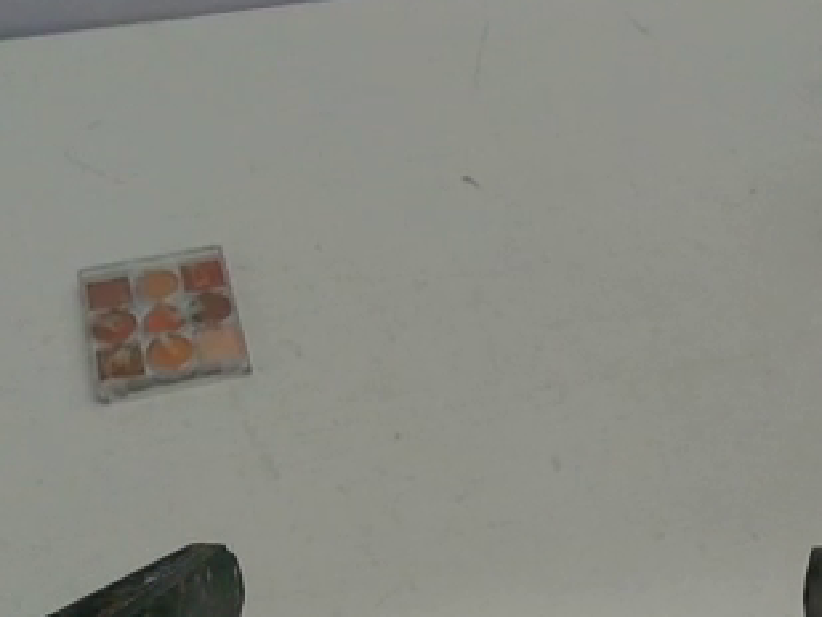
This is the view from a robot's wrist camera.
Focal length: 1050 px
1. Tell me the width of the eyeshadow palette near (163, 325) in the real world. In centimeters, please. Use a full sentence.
The physical width of the eyeshadow palette near (163, 325) comes out to 6 cm.
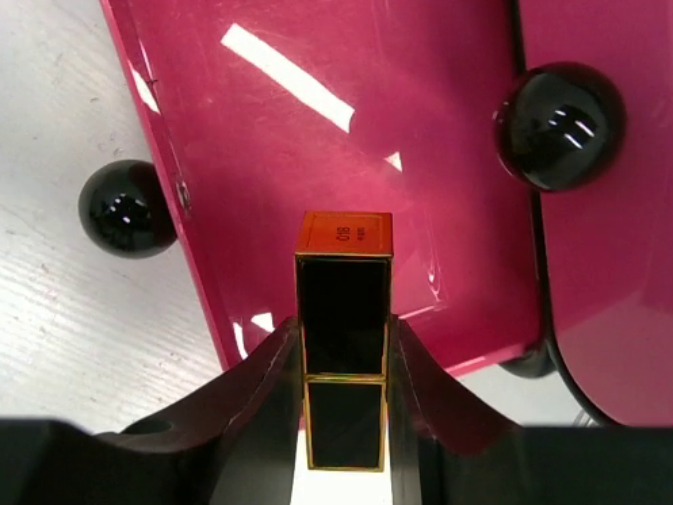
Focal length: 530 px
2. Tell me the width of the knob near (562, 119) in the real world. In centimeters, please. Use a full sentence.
The physical width of the knob near (562, 119) comes out to 3 cm.
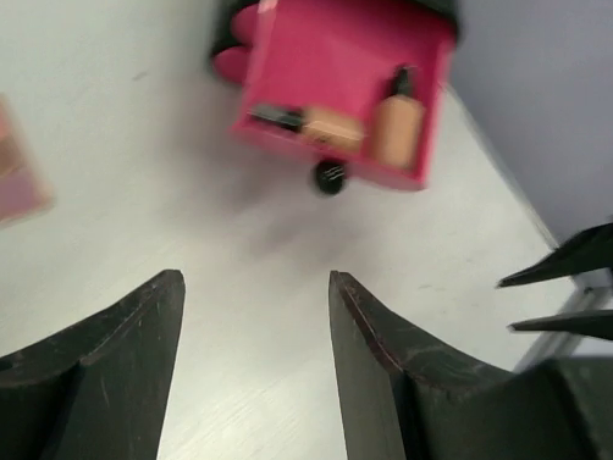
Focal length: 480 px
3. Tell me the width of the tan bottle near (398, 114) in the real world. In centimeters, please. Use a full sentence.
The physical width of the tan bottle near (398, 114) comes out to 4 cm.
